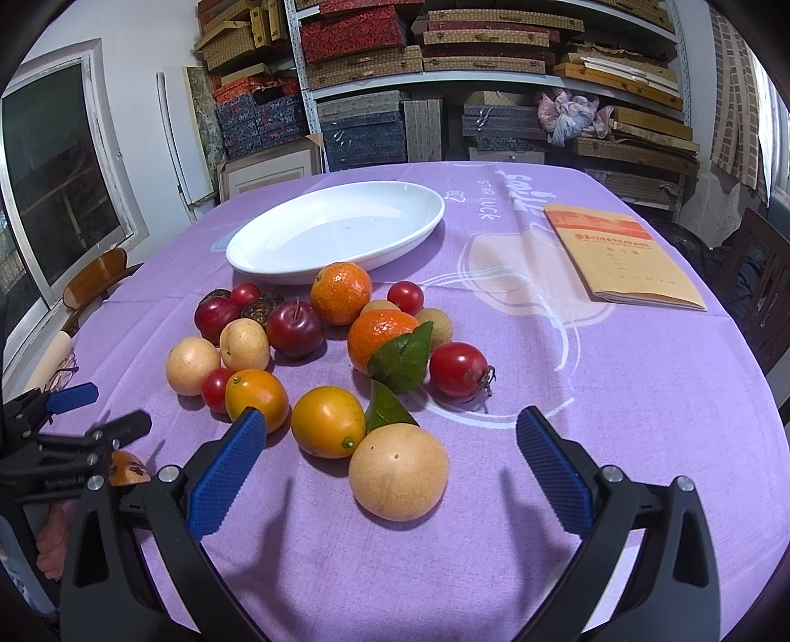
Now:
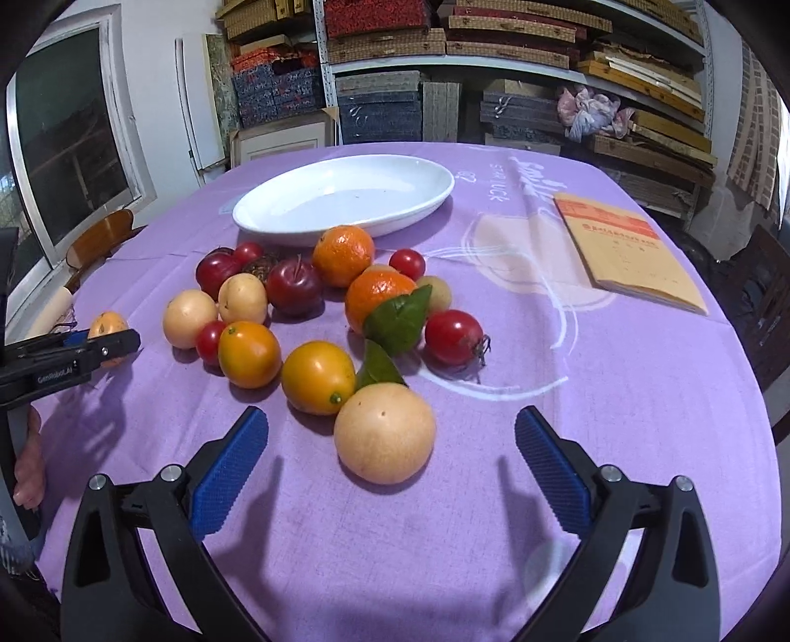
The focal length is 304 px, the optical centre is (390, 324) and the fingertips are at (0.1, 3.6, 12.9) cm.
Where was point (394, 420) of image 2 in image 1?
[407, 461]
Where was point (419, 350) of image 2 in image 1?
[424, 384]
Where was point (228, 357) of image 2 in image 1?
[236, 406]
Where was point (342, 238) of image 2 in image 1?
[338, 277]
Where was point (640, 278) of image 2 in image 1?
[637, 283]
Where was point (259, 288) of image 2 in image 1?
[260, 332]
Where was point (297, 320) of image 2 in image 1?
[301, 362]
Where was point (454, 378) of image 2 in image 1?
[461, 409]
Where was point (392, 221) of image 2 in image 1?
[386, 253]
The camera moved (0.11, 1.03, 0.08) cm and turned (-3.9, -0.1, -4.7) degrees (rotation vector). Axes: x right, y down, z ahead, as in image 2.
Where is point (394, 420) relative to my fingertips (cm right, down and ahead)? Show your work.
In image 1: (407, 461)
Lens distortion: too large to triangulate
Depth ≈ 11.8 cm
Right of the camera ≈ 0.2 cm
Down from the camera ≈ 3.9 cm
Offset = (right, down, depth) − fingertips = (0.2, 3.9, 11.8) − (0.1, 3.6, 12.9) = (0.1, 0.3, -1.1) cm
Between the fingers? yes
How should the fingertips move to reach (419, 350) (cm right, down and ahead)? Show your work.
In image 1: (424, 384)
Lens distortion: too large to triangulate
Depth ≈ 18.3 cm
Right of the camera = (x − centre x) × depth ÷ focal length = (419 − 390) × 18.3 ÷ 304 = 1.7 cm
Down from the camera = (y − centre y) × depth ÷ focal length = (350 − 324) × 18.3 ÷ 304 = 1.6 cm
Offset = (right, down, depth) − fingertips = (1.7, 1.6, 18.3) − (0.1, 3.6, 12.9) = (1.6, -2.0, 5.4) cm
Between the fingers? no
